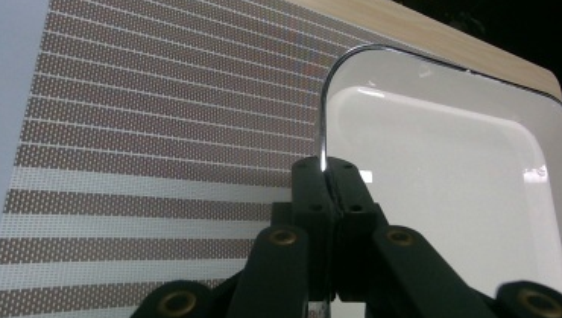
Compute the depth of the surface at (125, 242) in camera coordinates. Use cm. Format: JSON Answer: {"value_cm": 17.4}
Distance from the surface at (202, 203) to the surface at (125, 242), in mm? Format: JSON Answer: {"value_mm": 46}
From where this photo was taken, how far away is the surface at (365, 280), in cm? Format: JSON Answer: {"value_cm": 8.0}
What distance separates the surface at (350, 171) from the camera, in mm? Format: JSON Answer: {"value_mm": 102}
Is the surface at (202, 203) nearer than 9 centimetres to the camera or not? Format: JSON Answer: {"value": false}
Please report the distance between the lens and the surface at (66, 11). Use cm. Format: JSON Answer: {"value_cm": 18.8}
